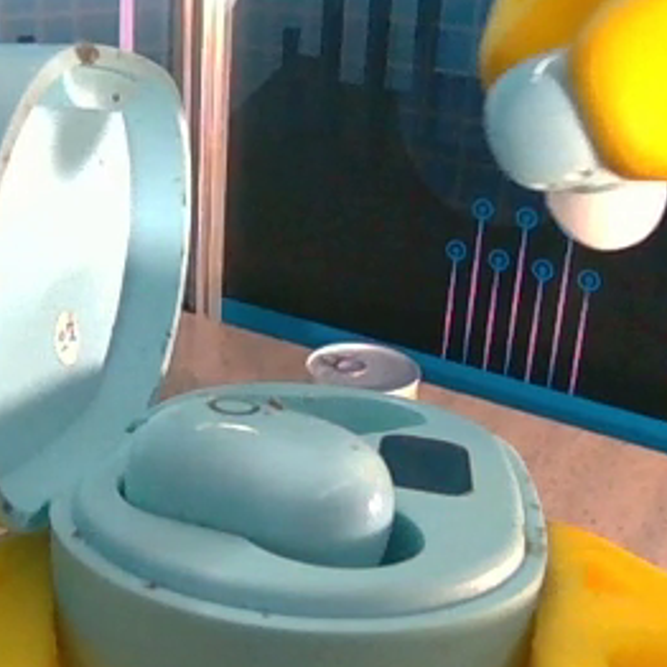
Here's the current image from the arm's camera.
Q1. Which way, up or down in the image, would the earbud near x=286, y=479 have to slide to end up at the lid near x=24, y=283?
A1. up

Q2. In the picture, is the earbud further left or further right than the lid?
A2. right

